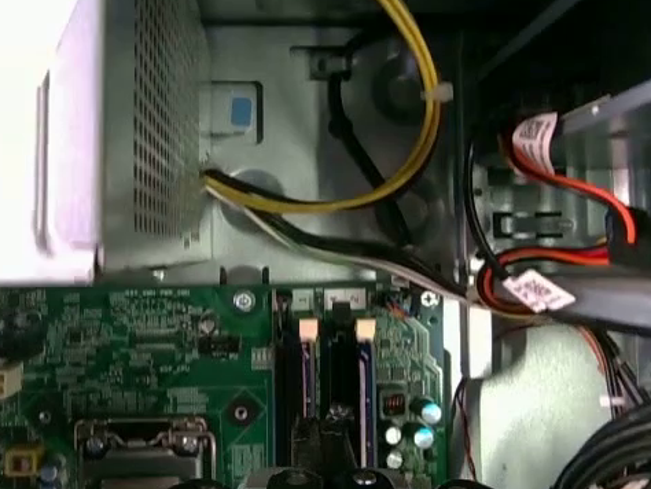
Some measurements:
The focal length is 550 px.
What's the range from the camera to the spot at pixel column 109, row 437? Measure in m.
Approximately 0.202 m.

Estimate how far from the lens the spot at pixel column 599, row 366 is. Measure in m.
I'd say 0.194 m.

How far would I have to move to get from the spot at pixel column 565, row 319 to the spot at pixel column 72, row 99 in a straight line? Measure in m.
Roughly 0.143 m in a straight line.

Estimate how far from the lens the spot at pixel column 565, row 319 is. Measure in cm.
Roughly 16.1 cm from the viewpoint.

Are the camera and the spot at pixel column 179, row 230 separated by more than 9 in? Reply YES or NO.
NO.

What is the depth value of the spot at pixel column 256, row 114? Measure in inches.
About 8.9 in from the camera.

